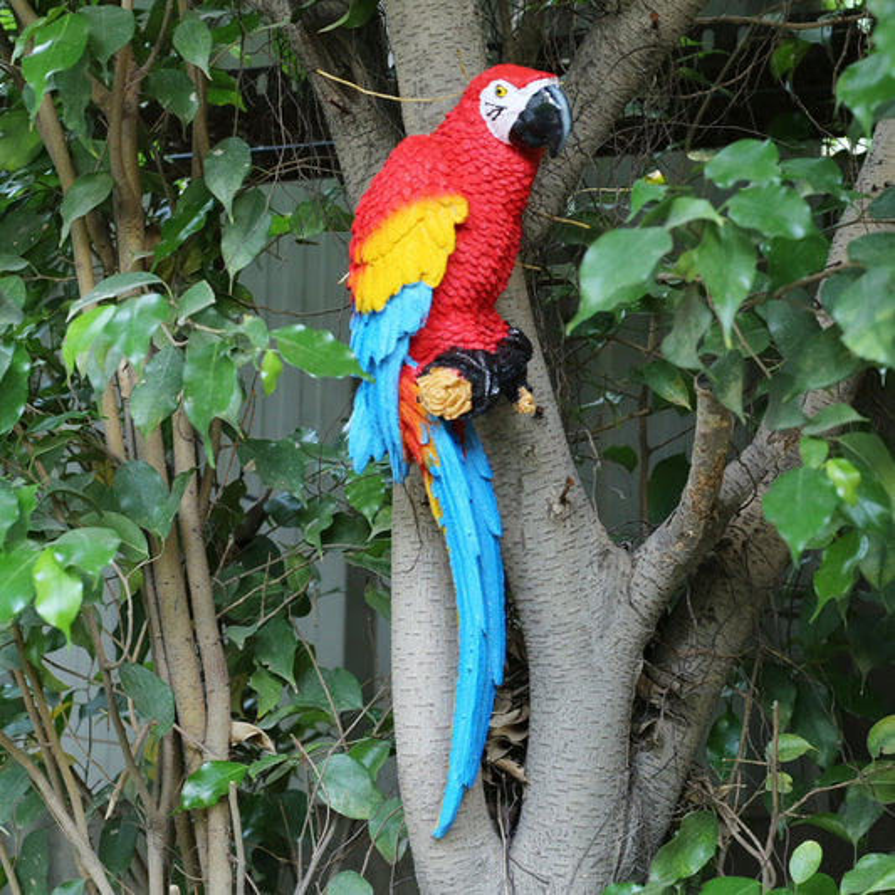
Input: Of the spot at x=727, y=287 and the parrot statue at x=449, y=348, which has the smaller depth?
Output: the spot at x=727, y=287
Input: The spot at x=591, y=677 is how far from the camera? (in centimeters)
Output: approx. 106.0 centimeters
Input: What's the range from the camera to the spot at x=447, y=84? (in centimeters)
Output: approx. 105.3 centimeters
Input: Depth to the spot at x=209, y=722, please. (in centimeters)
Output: approx. 113.7 centimeters
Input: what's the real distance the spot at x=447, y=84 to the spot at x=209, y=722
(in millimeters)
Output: approx. 450 millimeters
